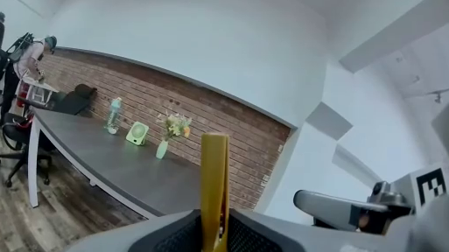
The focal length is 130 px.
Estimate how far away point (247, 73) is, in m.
1.048
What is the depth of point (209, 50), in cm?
105.1
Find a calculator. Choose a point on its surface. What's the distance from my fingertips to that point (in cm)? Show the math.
Where the fingertips would meet: at (226, 206), depth ~ 11.0 cm
Calculator: at (213, 203), depth ~ 9.3 cm
Forward = object depth - fingertip depth = 9.3 - 11.0 = -1.7 cm
Right of the fingertips ~ -1.1 cm
Down from the fingertips ~ -1.0 cm
Total distance = sqrt(forward**2 + right**2 + down**2) = sqrt((-1.7)**2 + (-1.1)**2 + (-1.0)**2) = 2.3 cm
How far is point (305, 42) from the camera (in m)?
1.035
